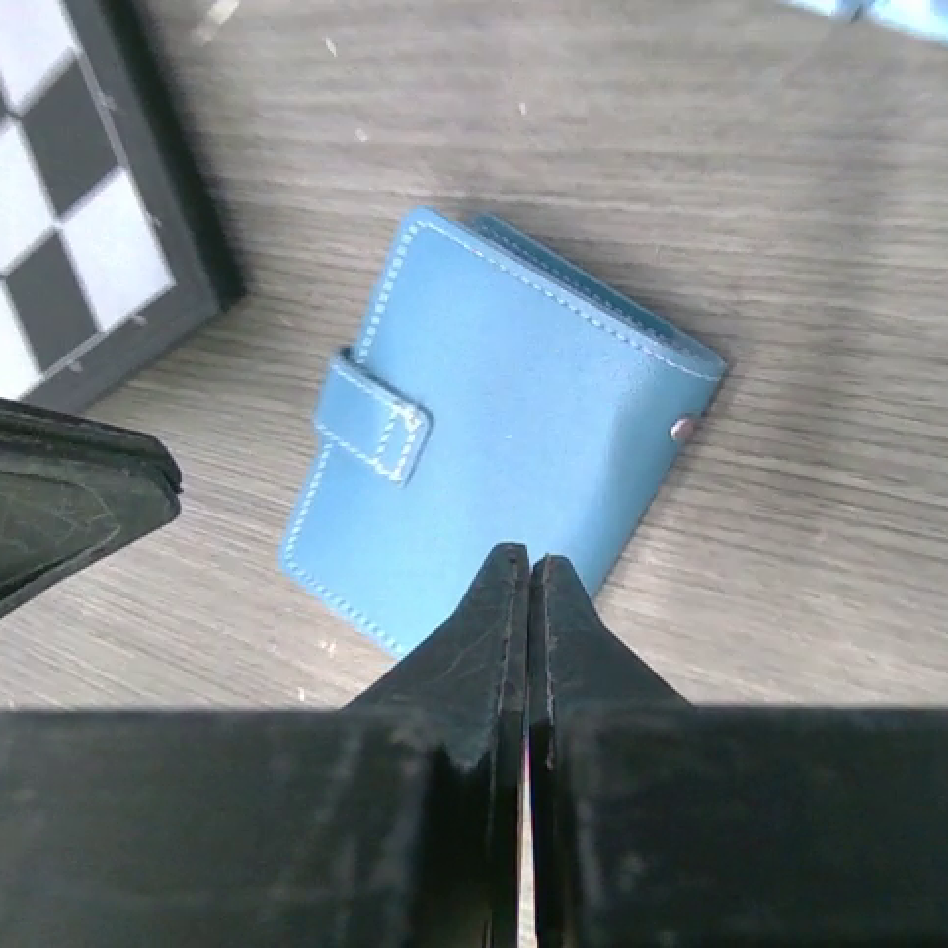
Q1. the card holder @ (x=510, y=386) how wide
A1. 82 millimeters.

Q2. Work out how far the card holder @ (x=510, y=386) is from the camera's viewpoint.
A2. 188 millimeters.

